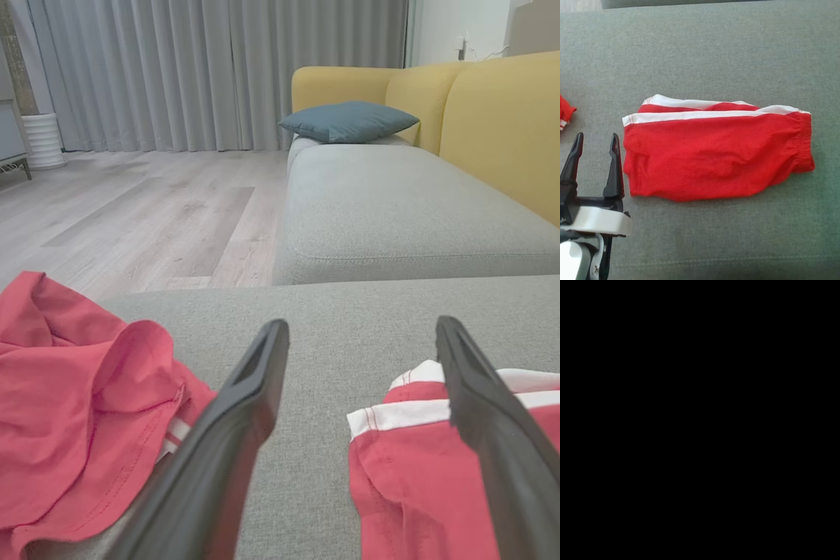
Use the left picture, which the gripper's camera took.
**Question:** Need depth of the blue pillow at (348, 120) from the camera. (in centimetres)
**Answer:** approx. 160.5 centimetres

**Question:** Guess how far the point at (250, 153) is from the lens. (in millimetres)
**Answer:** approx. 3544 millimetres

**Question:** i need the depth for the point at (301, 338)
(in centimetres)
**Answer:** approx. 34.4 centimetres

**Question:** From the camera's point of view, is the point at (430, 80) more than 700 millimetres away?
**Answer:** yep

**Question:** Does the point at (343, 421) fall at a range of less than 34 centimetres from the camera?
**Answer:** yep

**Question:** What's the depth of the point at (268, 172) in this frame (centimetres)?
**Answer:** approx. 281.3 centimetres

